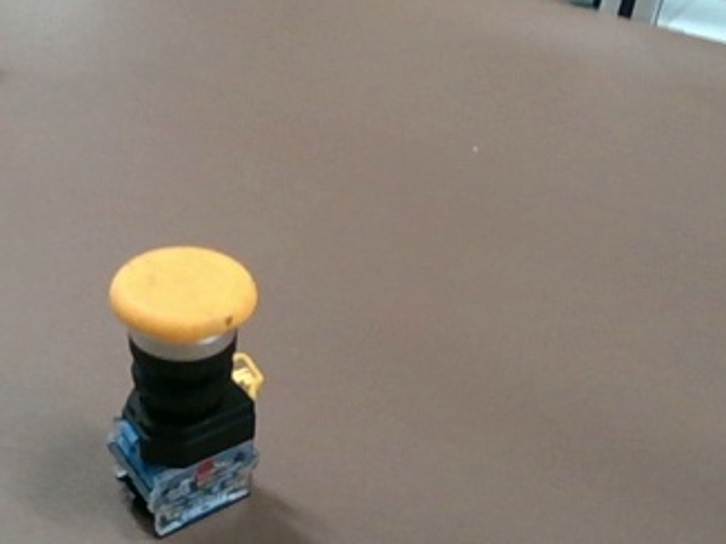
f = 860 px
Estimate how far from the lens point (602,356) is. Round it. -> 34 cm
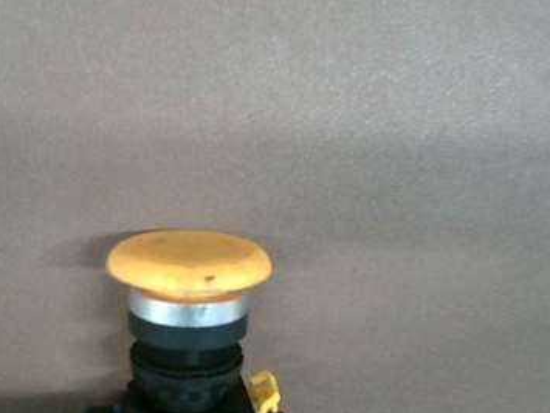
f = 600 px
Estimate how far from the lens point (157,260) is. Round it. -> 13 cm
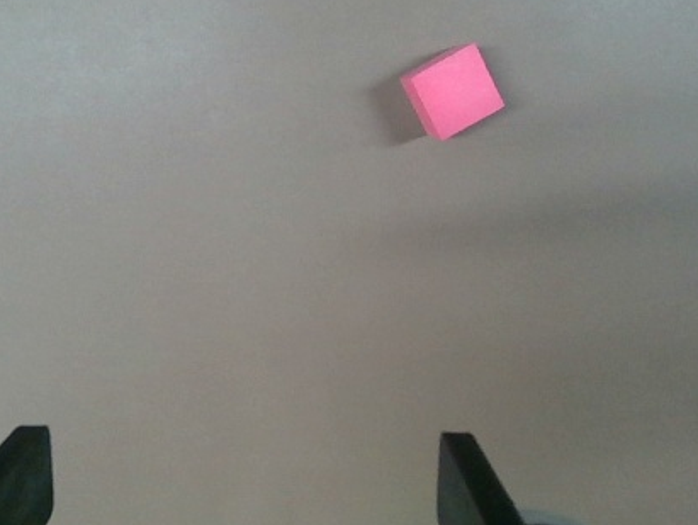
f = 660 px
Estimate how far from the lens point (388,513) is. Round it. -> 72 cm
